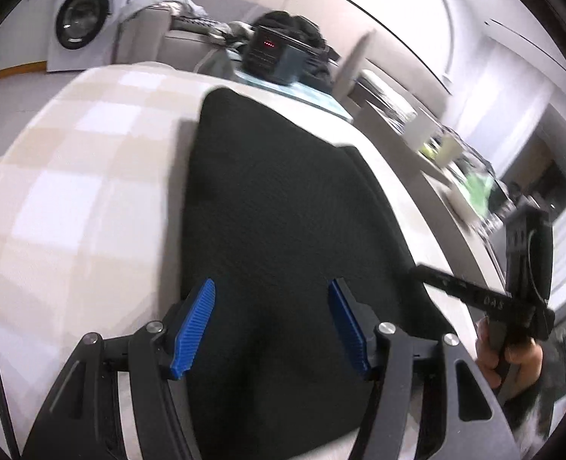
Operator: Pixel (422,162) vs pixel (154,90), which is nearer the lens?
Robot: pixel (154,90)
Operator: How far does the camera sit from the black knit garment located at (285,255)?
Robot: 20.2 cm
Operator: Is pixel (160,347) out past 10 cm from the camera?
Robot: no
